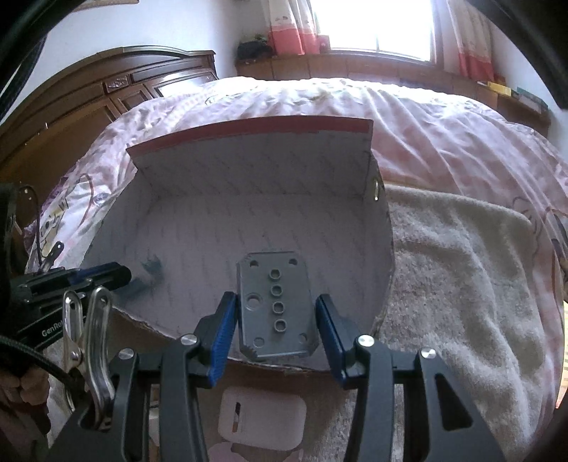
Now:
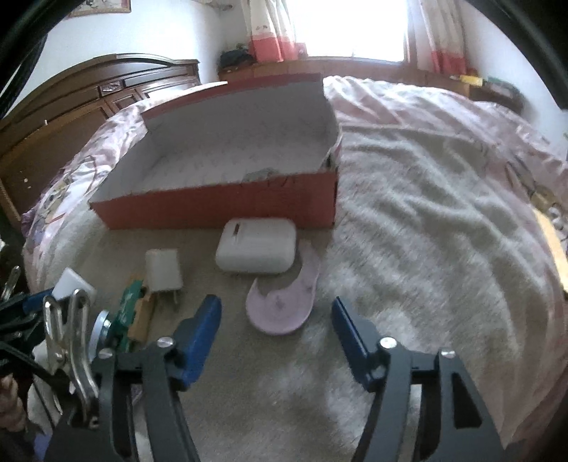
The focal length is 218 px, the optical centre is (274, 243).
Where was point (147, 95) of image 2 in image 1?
[158, 90]
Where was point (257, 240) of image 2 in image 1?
[261, 428]
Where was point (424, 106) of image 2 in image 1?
[478, 152]
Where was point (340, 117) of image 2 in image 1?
[380, 164]
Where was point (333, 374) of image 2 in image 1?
out of view
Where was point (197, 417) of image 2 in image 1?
out of view
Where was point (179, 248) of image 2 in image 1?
hidden
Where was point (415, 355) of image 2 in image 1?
on the gripper
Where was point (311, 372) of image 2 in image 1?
out of view
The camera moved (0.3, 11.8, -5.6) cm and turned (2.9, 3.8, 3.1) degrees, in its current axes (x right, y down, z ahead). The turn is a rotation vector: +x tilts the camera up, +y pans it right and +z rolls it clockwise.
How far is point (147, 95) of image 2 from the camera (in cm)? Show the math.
In image 1: (158, 90)
Lens distortion: too large to triangulate
Depth by eye ~ 98.8 cm
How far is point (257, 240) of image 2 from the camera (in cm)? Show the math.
In image 1: (261, 428)
Lens distortion: too large to triangulate
Depth by eye ~ 14.5 cm
